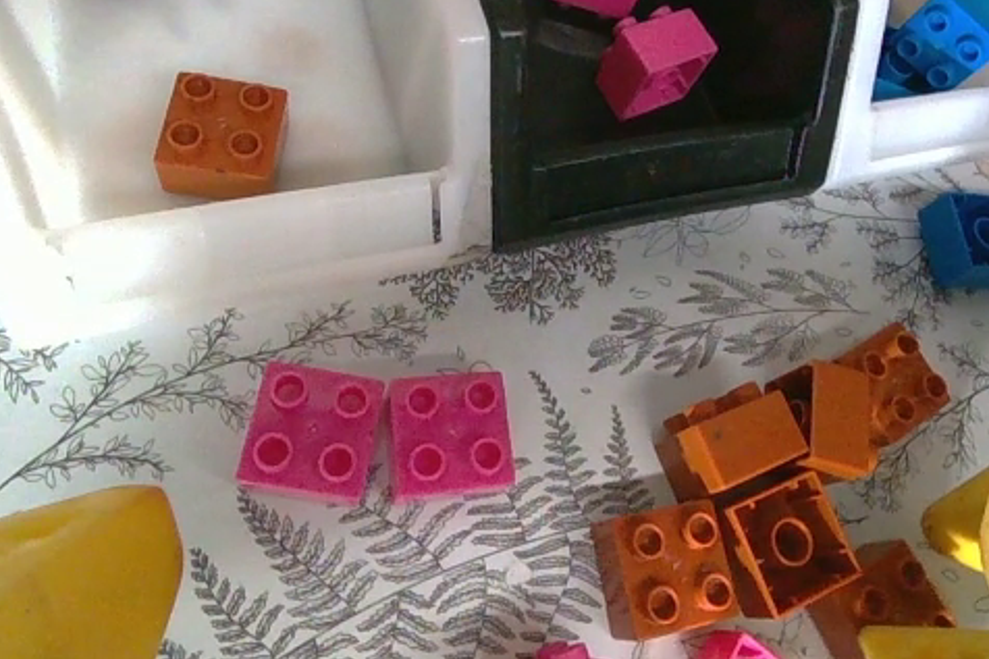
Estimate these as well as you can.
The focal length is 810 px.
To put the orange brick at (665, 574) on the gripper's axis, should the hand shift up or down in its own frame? Move down.
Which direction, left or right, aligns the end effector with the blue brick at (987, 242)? Right, as far as I can tell.
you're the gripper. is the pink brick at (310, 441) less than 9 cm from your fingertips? No.
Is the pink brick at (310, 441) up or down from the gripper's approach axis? Go down.
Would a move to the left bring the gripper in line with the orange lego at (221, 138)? Yes.
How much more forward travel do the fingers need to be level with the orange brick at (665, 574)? 3.4 in forward.
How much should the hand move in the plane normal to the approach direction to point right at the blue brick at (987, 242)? It's 6.3 in right and 2.7 in down.
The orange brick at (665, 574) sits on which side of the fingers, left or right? It's right for the orange brick at (665, 574).
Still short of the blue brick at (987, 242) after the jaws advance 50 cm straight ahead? No.
